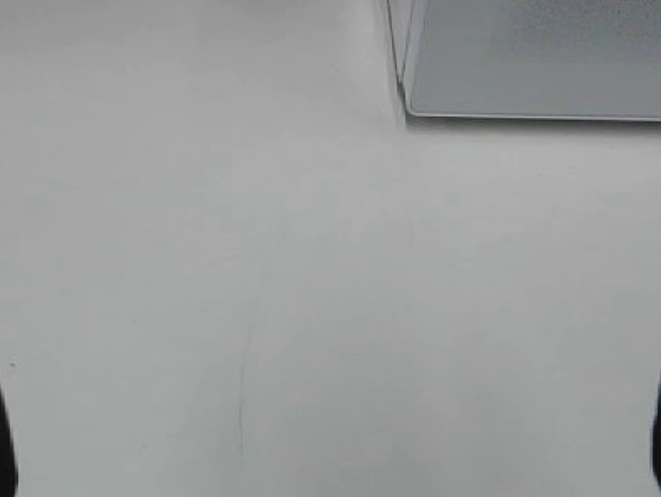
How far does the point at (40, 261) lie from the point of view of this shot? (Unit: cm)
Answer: 45.1 cm.
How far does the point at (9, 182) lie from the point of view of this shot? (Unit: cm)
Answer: 49.0 cm.
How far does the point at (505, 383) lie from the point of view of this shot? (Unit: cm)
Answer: 41.2 cm.
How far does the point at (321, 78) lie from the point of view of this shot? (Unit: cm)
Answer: 56.5 cm.
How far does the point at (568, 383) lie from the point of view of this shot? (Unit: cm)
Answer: 41.4 cm.
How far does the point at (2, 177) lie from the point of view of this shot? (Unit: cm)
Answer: 49.3 cm.
